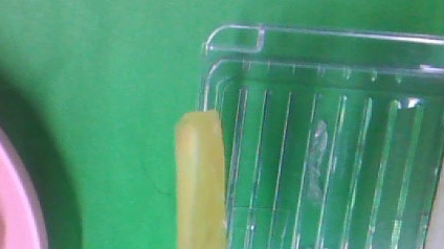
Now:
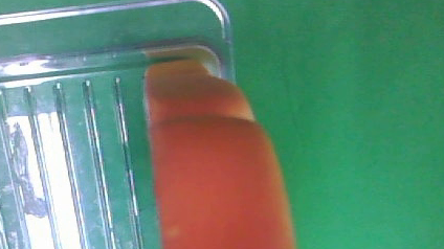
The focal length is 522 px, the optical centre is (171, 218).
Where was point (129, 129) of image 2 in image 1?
[418, 147]
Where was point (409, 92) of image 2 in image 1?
out of view
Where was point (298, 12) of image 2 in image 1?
out of view
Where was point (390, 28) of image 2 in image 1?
out of view
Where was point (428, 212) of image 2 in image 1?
out of view
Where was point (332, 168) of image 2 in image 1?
out of view
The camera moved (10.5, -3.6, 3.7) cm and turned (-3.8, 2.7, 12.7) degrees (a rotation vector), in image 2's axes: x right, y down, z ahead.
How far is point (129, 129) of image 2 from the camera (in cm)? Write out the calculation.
Same point in image 1: (418, 147)
Lens distortion: small
Without the rotation = (418, 147) rotated by (3.8, -2.7, -12.7) degrees = (367, 64)
Shift in x = 367 - 129 = 238 px
Pixels from centre = 367 - 171 = 196 px
Depth = (focal length * move right - pixels from centre * move ahead) / shift = (522 * 10.5 - 196 * 3.7) / 238 = (5481 - 725.2) / 238 = 4755.8 / 238 = 20.0 cm
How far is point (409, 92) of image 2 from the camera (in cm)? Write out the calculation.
Same point in image 1: out of view, so can't triangulate
Estimated depth ≈ 19.7 cm
